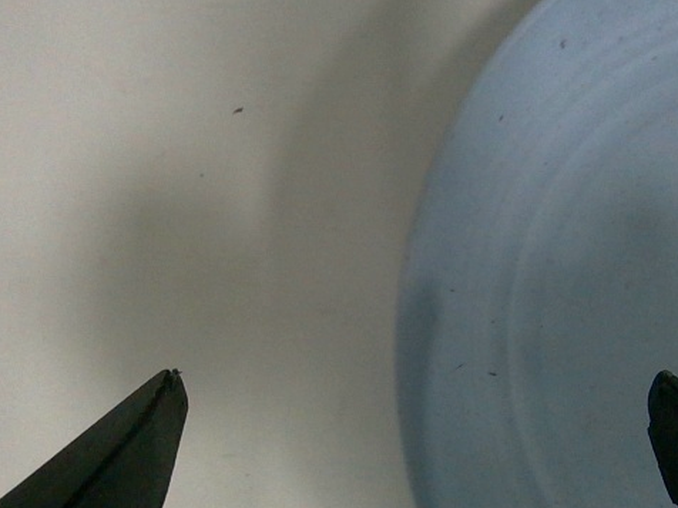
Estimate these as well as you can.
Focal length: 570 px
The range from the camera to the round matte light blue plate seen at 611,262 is 14cm.
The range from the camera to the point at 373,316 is 14cm.
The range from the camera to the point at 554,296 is 14cm.
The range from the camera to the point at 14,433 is 14cm.
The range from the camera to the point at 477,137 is 14cm.
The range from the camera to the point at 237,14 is 16cm.
